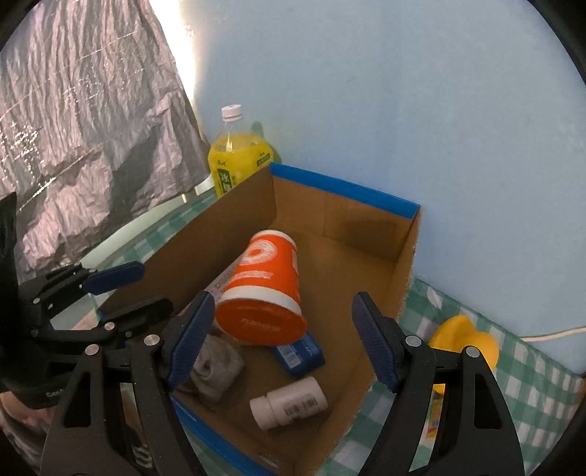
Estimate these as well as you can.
What's the z-distance of the surface at column 144, row 287 from the camera? Answer: 201 mm
Can you tell how far the surface at column 252, row 148 is from the camera? Answer: 300 mm
Compute the norm of the vector from the surface at column 170, row 122 to the surface at column 359, row 240. Answer: 492 mm
how far is it the surface at column 341, row 233 to the surface at column 385, row 281 Answer: 98 mm
